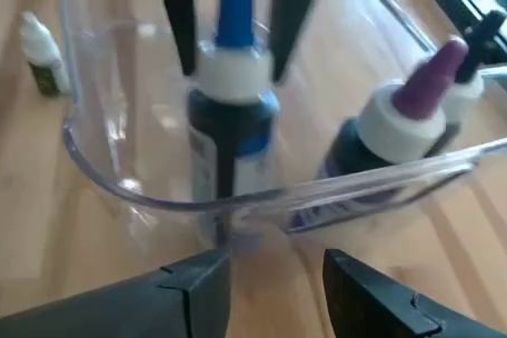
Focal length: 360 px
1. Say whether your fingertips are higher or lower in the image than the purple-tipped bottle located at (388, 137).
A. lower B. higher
A. lower
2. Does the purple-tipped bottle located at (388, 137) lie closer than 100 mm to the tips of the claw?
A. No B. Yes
B. Yes
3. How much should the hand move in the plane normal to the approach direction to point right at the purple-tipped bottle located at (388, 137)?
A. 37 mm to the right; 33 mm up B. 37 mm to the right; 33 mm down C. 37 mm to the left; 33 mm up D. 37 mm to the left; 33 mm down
A. 37 mm to the right; 33 mm up
